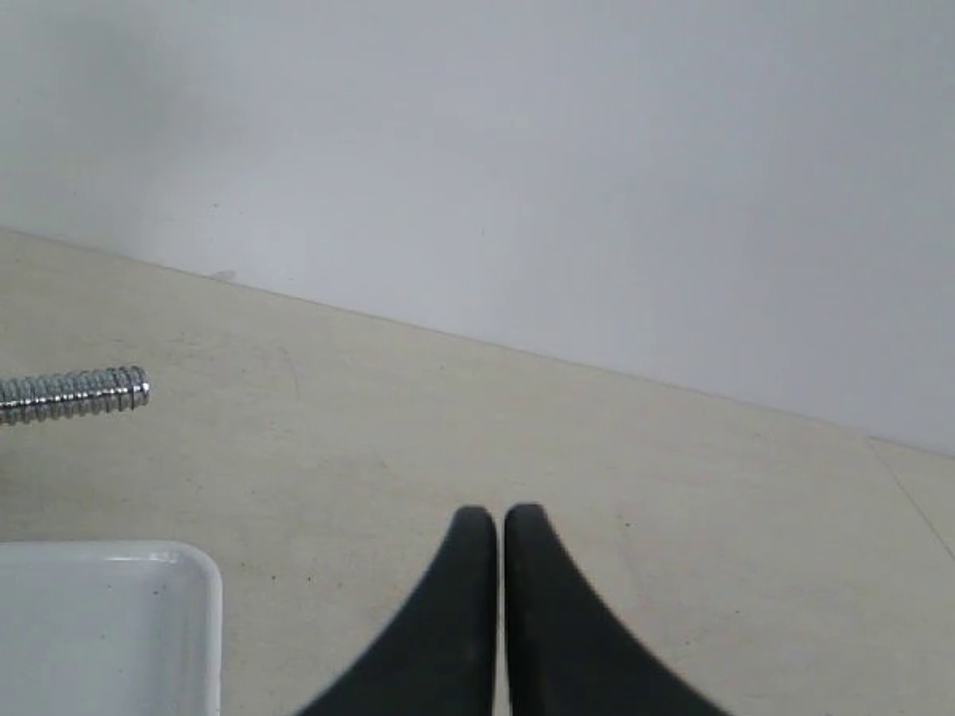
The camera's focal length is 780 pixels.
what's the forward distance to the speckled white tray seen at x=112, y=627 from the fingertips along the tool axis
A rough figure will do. 0.18 m
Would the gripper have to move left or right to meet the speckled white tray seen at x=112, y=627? left
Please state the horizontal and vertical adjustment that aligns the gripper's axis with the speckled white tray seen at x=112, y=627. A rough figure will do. left 0.17 m; down 0.16 m
